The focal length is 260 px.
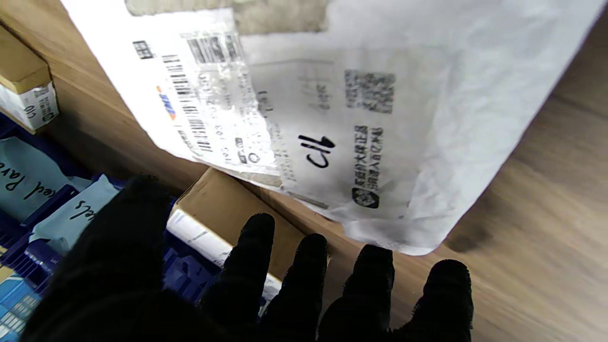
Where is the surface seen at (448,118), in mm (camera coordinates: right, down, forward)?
(39, -14, 64)

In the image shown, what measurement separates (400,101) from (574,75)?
0.179ft

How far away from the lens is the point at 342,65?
0.208 ft

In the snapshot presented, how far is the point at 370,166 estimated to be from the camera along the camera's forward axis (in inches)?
3.45

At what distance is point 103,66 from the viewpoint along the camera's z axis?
0.475ft

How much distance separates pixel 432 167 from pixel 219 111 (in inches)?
3.86

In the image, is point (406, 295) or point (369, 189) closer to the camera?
point (369, 189)

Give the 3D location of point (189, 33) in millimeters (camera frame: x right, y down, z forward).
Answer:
(-42, -58, 106)

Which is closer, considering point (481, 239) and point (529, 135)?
point (529, 135)

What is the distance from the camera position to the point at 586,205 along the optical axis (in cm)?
9.6

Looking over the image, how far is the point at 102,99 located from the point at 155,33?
0.14 m

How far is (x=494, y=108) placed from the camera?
0.199 feet

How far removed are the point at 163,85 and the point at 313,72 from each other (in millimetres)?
95

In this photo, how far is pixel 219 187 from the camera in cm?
19.1

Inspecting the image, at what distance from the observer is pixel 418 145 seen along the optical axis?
7.3 cm

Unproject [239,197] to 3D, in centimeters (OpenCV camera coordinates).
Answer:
(-4.0, 1.7, 19.6)

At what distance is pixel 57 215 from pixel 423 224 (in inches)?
14.86

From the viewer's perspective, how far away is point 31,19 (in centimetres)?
17.4

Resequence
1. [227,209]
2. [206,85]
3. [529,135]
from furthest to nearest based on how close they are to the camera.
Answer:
1. [227,209]
2. [206,85]
3. [529,135]

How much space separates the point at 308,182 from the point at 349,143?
33 millimetres

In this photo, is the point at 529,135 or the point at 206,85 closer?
the point at 529,135

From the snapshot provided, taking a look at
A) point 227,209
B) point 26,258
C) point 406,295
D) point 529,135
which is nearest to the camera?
point 529,135

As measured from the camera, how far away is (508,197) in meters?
0.11
